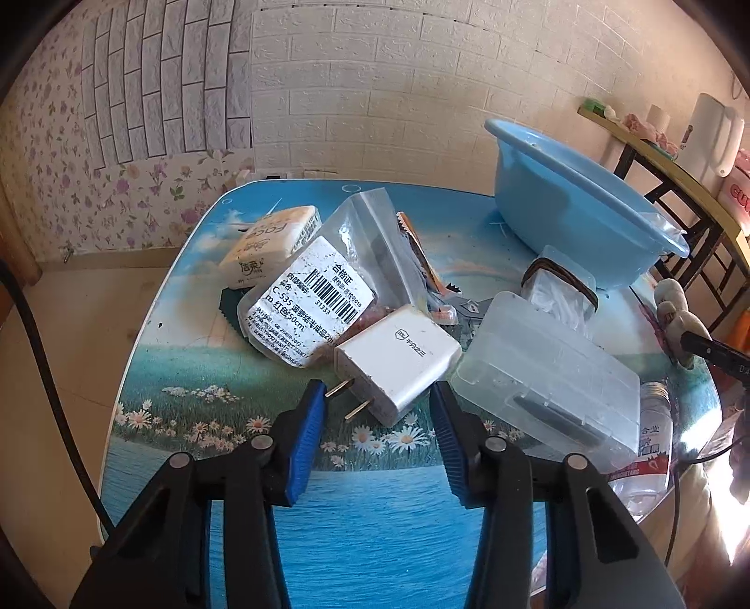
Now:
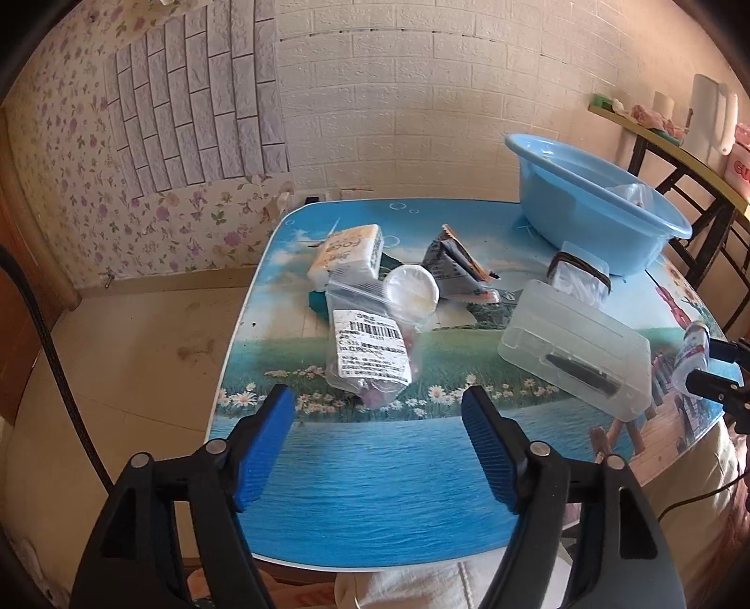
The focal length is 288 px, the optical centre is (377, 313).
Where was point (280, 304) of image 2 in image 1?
[191, 302]
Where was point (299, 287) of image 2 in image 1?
[215, 281]
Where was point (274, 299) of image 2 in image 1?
[187, 295]
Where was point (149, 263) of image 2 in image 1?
[107, 238]
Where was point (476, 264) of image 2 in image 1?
[431, 270]
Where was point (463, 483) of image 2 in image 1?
[389, 555]
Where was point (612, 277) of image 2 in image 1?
[598, 292]
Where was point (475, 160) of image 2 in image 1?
[450, 151]
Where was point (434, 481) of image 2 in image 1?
[352, 550]
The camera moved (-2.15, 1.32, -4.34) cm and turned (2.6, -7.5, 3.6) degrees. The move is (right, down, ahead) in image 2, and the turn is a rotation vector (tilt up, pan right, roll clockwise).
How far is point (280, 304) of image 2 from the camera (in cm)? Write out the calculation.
Same point in image 1: (191, 302)
Lens distortion: too large to triangulate
Depth by eye ≈ 21.2 cm
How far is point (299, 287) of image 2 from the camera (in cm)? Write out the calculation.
Same point in image 1: (215, 281)
Lens distortion: too large to triangulate
Depth by eye ≈ 22.4 cm
